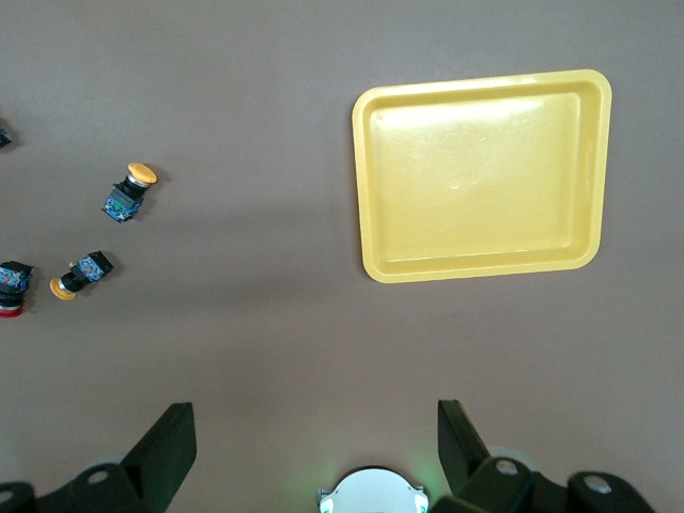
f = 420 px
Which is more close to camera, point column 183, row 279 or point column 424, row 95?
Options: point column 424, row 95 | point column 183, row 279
point column 424, row 95
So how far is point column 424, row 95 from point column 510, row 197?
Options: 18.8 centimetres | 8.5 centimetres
18.8 centimetres
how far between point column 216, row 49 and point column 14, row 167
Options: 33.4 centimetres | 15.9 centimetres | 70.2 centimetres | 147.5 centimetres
33.4 centimetres
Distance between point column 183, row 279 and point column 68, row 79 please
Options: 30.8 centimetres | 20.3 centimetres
30.8 centimetres
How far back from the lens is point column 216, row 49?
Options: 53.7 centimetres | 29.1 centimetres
53.7 centimetres
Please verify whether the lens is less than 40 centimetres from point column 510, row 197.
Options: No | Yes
No
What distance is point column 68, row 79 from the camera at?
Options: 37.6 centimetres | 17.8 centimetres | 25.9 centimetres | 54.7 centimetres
54.7 centimetres
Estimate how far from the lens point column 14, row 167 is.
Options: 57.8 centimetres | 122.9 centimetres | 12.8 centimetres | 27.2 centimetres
57.8 centimetres
